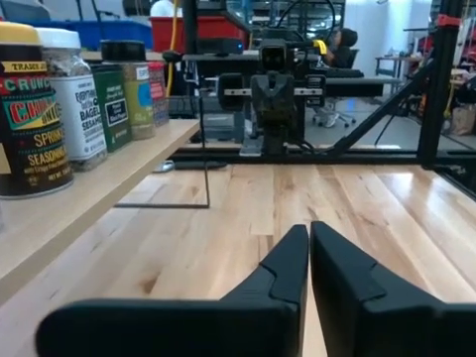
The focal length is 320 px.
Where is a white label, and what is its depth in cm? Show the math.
Location: (75, 92)
Endpoints: (71, 77), (88, 158)
Span in the image = sqrt((88 - 71)^2 + (158 - 77)^2) = 83 px
Real span: about 6.4 cm
Distance from the camera = focal length * real span / span in the image = 320 * 6.4 / 83 = 24.7 cm
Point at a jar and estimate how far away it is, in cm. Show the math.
Location: (68, 68)
Endpoints: (58, 29), (93, 168)
Span in the image = sqrt((93 - 58)^2 + (168 - 29)^2) = 143 px
Real span: about 10.9 cm
Distance from the camera = focal length * real span / span in the image = 320 * 10.9 / 143 = 24.4 cm
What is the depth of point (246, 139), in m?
0.866
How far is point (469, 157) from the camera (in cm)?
79.3
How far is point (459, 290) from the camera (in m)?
0.363
